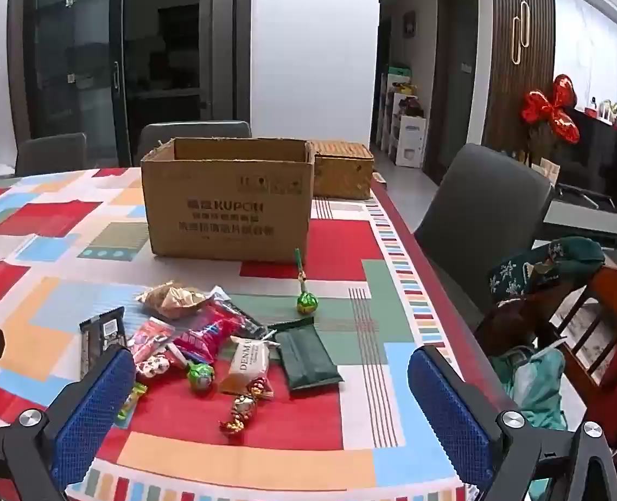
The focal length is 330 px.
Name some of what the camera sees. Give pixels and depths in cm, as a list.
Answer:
- green pouch (310, 358): 32.1 cm
- wicker box (343, 171): 69.0 cm
- lollipop (306, 303): 37.9 cm

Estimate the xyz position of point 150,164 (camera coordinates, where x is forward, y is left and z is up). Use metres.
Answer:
(0.394, 0.206, 0.115)

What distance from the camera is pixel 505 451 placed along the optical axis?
5.8 cm

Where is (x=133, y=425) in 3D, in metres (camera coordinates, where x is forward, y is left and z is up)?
(0.235, 0.149, -0.156)

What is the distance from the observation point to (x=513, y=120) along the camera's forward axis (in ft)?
7.19

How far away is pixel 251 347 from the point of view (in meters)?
0.30

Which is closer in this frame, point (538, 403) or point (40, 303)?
point (40, 303)

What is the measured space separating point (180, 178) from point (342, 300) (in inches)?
10.31

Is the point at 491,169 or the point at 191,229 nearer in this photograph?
the point at 191,229

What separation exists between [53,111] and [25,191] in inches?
50.88

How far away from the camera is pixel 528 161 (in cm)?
226.9

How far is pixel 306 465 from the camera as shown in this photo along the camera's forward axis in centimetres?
22.6

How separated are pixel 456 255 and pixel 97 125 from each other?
1.94m

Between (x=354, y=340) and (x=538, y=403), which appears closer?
(x=354, y=340)

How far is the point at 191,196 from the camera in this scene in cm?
41.9

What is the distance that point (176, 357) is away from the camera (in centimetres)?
29.7

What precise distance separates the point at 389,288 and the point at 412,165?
141.64 inches

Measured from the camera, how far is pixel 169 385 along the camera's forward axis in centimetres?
28.3
